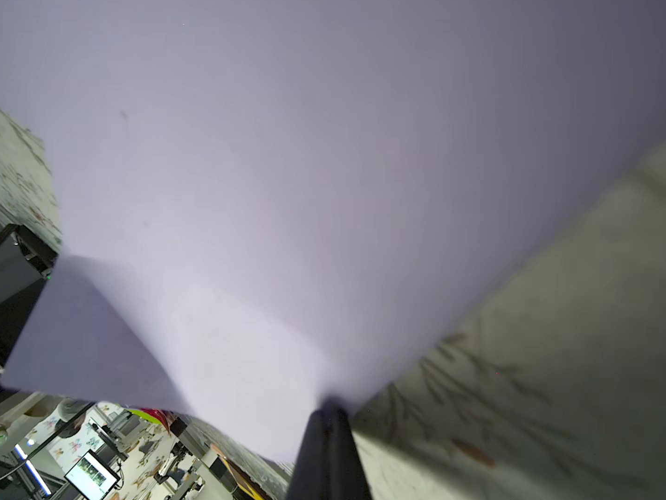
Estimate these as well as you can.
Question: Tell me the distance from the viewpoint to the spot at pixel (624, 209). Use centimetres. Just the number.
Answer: 2.7

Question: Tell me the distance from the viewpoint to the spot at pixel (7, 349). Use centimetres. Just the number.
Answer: 25.2

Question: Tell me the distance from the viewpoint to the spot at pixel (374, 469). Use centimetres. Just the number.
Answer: 10.5

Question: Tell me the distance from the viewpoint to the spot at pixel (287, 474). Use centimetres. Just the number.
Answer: 21.1

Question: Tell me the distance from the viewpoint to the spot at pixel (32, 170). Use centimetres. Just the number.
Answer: 13.5

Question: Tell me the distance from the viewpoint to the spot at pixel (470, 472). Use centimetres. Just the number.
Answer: 6.9

